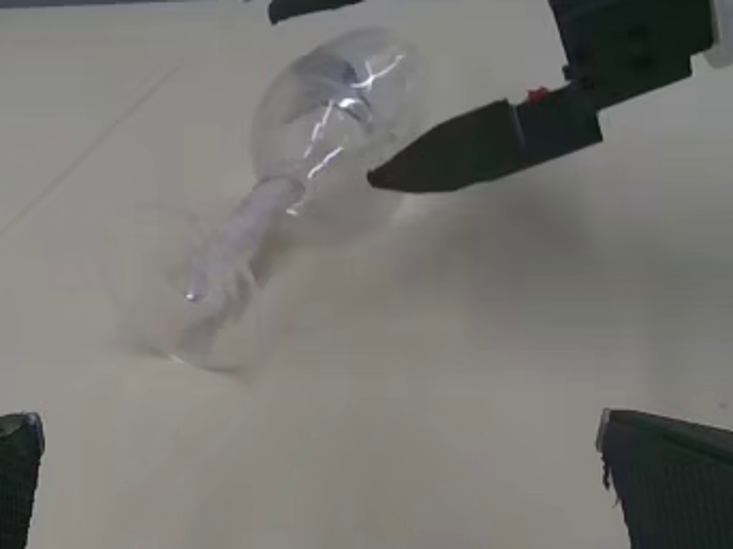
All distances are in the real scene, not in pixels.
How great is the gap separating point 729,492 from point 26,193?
417 mm

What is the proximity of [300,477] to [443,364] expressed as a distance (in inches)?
2.68

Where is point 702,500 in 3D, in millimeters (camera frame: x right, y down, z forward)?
(32, 22, 84)

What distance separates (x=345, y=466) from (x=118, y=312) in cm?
12.5

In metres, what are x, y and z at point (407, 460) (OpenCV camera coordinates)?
(0.012, 0.058, 0.261)

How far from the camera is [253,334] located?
0.313 meters

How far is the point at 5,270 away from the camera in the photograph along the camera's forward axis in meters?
0.369

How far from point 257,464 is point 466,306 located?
102 mm

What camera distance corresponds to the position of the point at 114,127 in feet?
1.623

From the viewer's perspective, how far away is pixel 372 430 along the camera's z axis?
273 mm

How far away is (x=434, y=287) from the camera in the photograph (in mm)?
329

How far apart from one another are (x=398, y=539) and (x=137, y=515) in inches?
3.16

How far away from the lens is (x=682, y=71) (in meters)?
0.235

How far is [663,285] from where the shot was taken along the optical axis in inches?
12.70

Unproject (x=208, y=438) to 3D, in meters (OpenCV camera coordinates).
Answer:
(-0.053, 0.055, 0.274)

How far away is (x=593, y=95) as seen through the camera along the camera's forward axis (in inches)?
9.49

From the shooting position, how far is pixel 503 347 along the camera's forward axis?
0.988ft

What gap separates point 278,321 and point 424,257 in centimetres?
6.6
